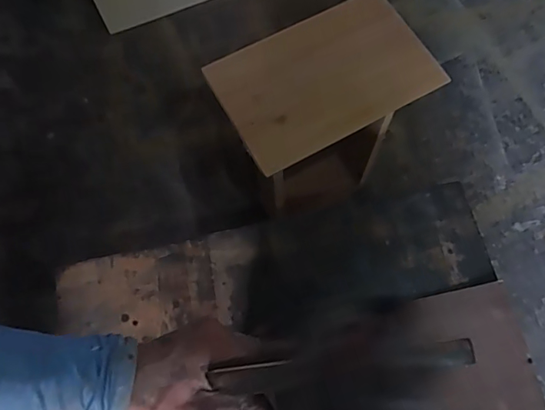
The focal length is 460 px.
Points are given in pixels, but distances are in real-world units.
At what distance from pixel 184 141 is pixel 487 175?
2.669ft

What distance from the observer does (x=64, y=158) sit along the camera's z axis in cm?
123.2

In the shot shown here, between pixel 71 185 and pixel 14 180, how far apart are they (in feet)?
0.460

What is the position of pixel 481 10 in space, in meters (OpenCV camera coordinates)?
(0.656, -0.610, 1.404)

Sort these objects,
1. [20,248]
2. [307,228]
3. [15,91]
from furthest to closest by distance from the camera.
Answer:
[15,91]
[20,248]
[307,228]

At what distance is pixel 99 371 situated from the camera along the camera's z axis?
0.364 m

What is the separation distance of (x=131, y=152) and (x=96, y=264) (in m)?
0.592

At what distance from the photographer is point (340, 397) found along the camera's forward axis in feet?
1.037

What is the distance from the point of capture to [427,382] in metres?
0.310

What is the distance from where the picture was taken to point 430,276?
687 mm

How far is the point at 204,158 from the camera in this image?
1213 millimetres

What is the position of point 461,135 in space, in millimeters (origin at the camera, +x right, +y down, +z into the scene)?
(521, -193, 1241)

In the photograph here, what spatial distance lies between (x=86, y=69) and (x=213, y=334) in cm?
117.7

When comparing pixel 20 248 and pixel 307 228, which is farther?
pixel 20 248

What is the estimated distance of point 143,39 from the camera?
1.399m

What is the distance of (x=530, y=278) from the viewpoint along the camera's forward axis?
1.102 metres

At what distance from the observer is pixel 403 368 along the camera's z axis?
315 millimetres

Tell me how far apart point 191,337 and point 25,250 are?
92.2cm

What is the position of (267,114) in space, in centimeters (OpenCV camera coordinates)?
(-0.7, -13.1, 66.6)

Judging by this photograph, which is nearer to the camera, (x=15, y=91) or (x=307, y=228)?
(x=307, y=228)

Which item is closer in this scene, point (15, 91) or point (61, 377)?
point (61, 377)

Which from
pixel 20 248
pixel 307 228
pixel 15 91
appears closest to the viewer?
pixel 307 228

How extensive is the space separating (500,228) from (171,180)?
0.854 metres
